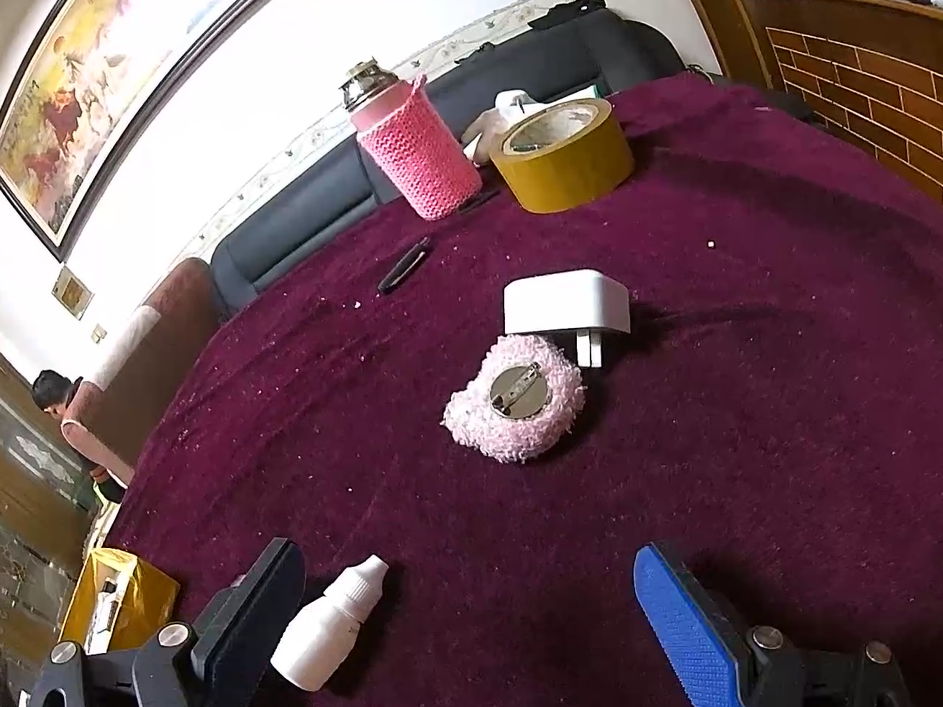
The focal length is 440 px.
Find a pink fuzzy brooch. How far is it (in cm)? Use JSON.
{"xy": [516, 398], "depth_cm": 16.8}
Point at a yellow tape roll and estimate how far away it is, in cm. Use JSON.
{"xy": [566, 147], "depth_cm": 25.2}
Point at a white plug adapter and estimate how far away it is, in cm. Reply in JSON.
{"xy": [566, 312], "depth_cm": 16.9}
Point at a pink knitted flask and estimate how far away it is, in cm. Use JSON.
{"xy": [418, 147], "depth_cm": 35.2}
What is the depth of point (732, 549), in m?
0.113
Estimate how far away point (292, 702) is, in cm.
16.0
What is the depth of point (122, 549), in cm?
40.1
